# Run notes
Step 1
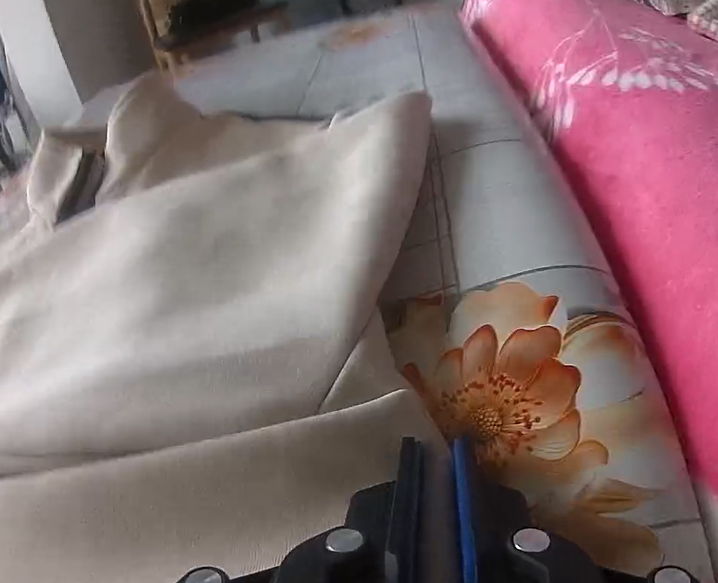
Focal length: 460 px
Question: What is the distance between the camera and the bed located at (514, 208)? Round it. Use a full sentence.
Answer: In this image, the depth of the bed located at (514, 208) is roughly 18 cm.

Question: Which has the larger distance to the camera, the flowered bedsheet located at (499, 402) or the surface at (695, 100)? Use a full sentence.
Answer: Between the flowered bedsheet located at (499, 402) and the surface at (695, 100), the one lying at greater depth is the surface at (695, 100).

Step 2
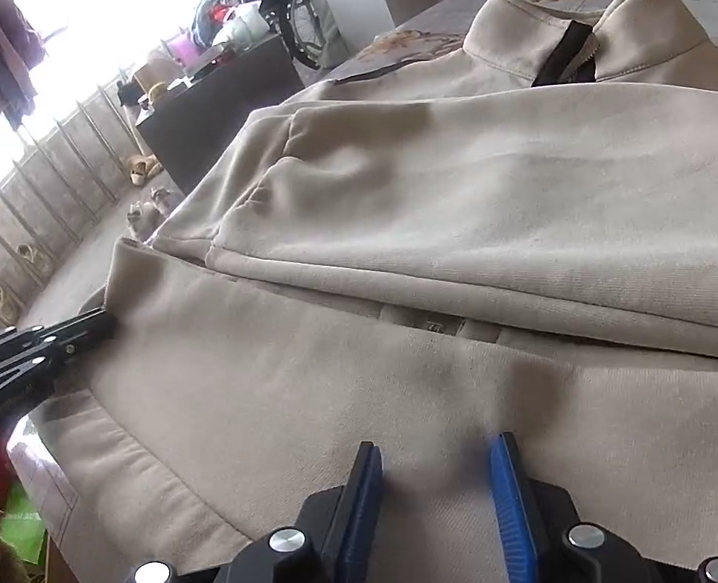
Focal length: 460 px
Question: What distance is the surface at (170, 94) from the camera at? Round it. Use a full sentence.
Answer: Seen from the camera, the surface at (170, 94) lies at a depth of 135 cm.

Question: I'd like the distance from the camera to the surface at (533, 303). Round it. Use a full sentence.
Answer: From the lens, the surface at (533, 303) is about 13 cm away.

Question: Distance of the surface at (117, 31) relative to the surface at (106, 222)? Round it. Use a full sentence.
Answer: The surface at (106, 222) and the surface at (117, 31) are 108 cm apart.

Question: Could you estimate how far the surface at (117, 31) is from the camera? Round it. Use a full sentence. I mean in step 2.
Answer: Seen from the camera, the surface at (117, 31) lies at a depth of 197 cm.

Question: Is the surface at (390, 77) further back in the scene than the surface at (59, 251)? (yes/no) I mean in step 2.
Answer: no

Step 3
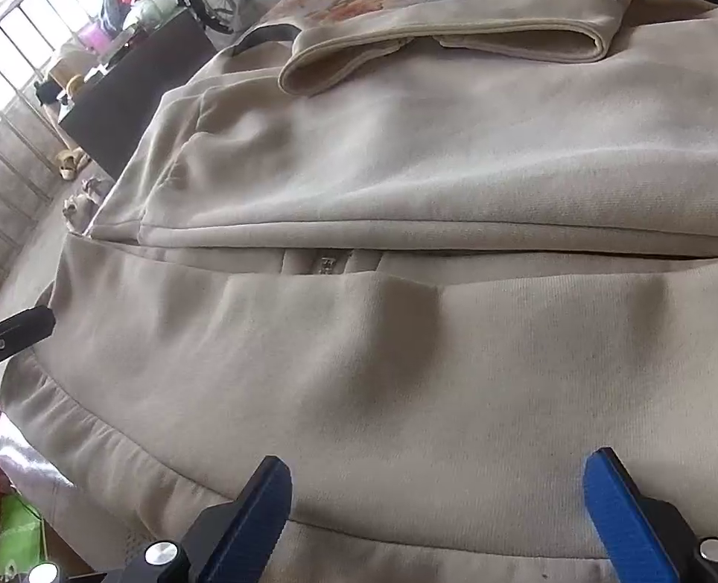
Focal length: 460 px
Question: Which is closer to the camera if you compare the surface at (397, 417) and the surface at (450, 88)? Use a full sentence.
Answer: Of the surface at (397, 417) and the surface at (450, 88), nearest the camera position is the surface at (397, 417).

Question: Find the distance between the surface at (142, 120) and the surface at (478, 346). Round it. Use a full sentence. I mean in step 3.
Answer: The distance from the surface at (142, 120) to the surface at (478, 346) is 157 cm.

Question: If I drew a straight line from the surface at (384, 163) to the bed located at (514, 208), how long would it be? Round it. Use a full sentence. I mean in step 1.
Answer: The real-world distance between the surface at (384, 163) and the bed located at (514, 208) is approximately 6 cm.

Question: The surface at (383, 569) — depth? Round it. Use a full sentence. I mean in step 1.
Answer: The z-distance from the camera to the surface at (383, 569) is 7 cm.

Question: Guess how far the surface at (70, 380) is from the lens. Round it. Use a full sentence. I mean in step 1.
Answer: The camera is separated from the surface at (70, 380) by 15 cm.

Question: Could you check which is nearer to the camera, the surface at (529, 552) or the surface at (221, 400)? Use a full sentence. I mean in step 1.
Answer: Of the surface at (221, 400) and the surface at (529, 552), the one nearer the lens is the surface at (529, 552).

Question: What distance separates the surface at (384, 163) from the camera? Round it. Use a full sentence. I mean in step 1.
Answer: The distance from the camera to the surface at (384, 163) comes out to 19 cm.

